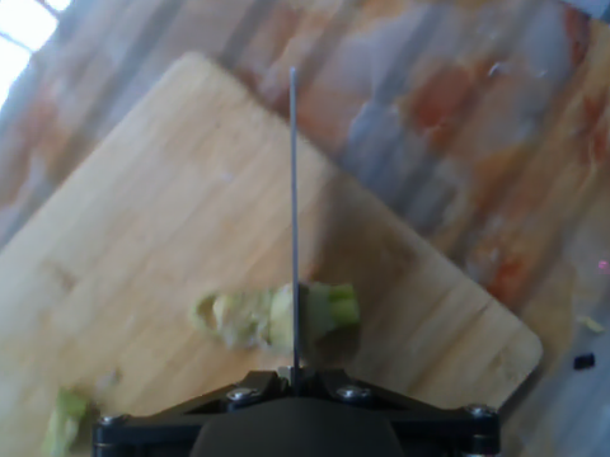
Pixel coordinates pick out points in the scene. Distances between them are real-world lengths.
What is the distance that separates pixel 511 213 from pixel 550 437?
0.391ft

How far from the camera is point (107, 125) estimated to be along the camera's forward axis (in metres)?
0.301

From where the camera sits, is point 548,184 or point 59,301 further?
point 548,184

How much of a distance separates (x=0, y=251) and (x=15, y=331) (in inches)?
1.79

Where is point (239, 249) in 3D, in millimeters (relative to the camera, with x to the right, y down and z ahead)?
(-32, 10, 284)

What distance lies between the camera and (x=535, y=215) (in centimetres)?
30.4

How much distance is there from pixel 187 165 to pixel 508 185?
0.167 metres

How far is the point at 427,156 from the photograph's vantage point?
30.3cm

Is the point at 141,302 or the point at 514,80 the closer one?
the point at 141,302

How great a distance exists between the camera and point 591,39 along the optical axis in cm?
30.5

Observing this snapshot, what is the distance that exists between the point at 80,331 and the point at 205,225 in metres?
0.080

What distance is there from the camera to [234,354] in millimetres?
285

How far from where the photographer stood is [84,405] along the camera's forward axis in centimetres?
28.2

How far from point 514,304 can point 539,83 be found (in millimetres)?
118

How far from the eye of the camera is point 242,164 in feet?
0.934

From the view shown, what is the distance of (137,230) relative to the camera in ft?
0.931

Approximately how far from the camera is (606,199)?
11.96 inches

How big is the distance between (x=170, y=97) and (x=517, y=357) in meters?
0.215

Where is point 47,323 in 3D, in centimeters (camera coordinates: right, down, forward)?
(-12.6, 4.6, 28.3)

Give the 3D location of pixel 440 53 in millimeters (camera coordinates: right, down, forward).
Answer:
(72, -93, 304)

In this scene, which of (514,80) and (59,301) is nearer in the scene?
(59,301)
